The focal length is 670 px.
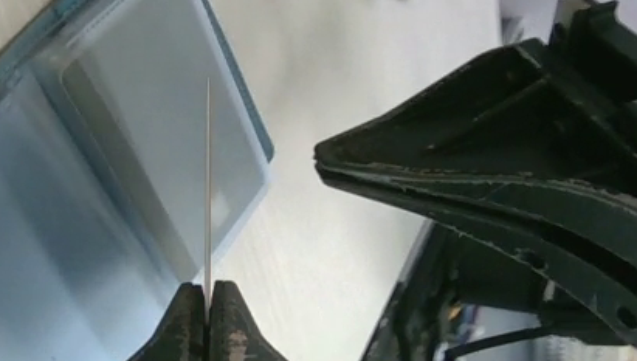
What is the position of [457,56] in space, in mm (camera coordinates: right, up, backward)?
(99, 91, -518)

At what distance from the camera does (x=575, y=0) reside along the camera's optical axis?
9.25 inches

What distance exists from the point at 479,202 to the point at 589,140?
37 millimetres

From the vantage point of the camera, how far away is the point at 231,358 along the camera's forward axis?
0.095 metres

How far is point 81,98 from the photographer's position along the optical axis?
16.8 centimetres

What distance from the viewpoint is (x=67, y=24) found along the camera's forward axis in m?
0.170

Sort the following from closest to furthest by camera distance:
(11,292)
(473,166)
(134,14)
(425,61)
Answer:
1. (11,292)
2. (134,14)
3. (473,166)
4. (425,61)

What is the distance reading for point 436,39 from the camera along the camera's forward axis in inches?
18.47

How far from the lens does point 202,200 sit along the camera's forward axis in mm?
215

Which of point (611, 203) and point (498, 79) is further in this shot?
point (498, 79)

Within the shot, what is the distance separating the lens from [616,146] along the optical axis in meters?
0.213

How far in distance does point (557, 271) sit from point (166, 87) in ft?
0.455

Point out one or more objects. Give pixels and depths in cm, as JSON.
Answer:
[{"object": "open card holder", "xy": [14, 239], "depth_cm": 15.5}]

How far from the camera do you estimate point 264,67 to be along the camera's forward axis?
0.271 metres

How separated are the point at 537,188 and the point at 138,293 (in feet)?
0.410

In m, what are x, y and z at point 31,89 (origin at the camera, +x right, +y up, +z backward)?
(-0.071, 0.023, -0.159)

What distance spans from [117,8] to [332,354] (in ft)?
0.762

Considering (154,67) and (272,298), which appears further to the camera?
(272,298)
